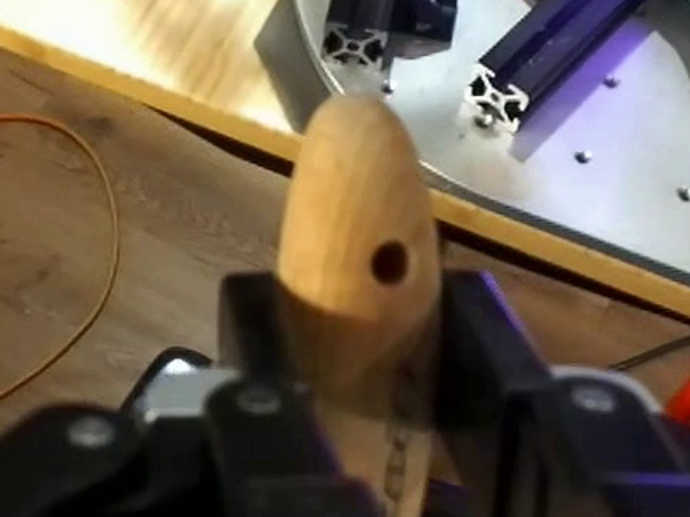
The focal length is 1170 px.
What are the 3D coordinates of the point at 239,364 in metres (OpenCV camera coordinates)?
(-0.013, 0.013, 0.145)

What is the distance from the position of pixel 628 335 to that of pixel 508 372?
1371mm

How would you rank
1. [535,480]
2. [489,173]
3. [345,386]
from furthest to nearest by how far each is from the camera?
[489,173] > [345,386] > [535,480]

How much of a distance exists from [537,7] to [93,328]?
1.012 metres

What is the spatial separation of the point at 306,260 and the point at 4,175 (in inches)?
55.08

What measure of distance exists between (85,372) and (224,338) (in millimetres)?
1258

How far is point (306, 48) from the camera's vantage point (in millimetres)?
499

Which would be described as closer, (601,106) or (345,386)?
(345,386)

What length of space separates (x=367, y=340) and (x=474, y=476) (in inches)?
0.97

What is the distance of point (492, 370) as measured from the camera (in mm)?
144

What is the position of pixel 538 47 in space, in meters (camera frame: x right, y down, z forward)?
(0.074, -0.083, 0.475)

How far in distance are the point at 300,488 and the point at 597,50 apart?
1.392 feet

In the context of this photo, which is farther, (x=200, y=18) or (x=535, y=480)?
(x=200, y=18)

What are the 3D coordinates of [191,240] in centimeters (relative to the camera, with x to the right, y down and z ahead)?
(-19.5, -2.2, 147.3)

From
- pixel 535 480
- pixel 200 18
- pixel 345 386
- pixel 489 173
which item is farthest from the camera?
pixel 200 18

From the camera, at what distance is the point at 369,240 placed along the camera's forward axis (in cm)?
16.4

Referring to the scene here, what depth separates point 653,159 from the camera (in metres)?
0.480

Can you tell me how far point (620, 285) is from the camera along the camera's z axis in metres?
0.477

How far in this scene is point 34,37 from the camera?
49.3 cm

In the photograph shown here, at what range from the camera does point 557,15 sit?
0.477 m

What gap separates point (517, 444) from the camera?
0.138 m

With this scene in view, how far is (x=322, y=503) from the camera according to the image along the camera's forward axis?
102 millimetres

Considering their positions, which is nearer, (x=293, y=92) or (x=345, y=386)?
(x=345, y=386)
